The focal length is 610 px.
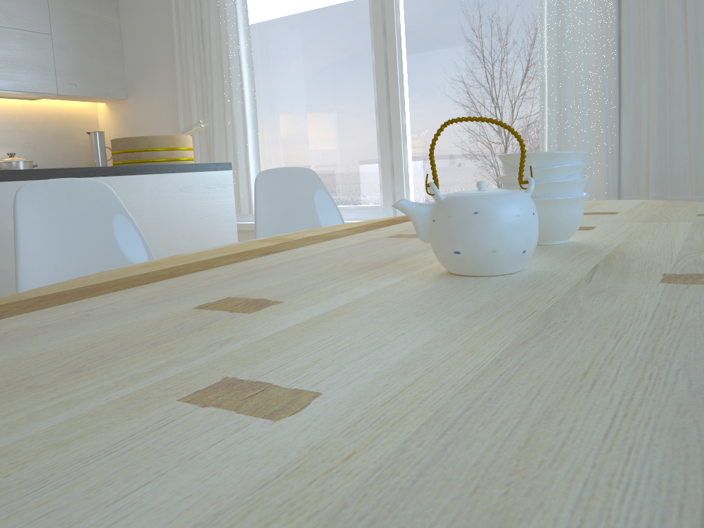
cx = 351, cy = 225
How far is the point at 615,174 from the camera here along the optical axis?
2.94m

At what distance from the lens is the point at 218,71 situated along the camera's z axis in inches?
167

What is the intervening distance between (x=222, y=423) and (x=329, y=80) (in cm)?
376

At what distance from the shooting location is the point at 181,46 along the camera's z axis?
442cm

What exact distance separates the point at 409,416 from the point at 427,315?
0.81ft

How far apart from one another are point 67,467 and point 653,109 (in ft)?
9.94

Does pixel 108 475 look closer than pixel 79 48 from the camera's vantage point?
Yes

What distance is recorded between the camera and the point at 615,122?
115 inches

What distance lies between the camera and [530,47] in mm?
3293

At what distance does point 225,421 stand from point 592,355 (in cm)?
27

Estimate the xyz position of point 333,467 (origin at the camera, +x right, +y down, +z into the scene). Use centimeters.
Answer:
(-1, 12, 31)

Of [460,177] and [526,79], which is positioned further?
[460,177]

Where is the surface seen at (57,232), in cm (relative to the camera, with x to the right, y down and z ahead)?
(-71, 2, 147)

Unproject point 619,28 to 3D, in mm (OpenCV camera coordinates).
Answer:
(1293, -954, 2945)

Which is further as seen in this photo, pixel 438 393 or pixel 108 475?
pixel 438 393

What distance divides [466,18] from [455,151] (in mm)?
751

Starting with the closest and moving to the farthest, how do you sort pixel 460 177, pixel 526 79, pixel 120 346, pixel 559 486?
pixel 559 486, pixel 120 346, pixel 526 79, pixel 460 177

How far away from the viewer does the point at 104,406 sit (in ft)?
1.37

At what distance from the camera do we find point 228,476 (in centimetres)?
31

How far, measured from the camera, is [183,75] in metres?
4.44

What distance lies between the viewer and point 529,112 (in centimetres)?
333

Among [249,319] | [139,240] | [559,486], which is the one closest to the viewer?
[559,486]

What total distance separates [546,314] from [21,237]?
1.22 metres
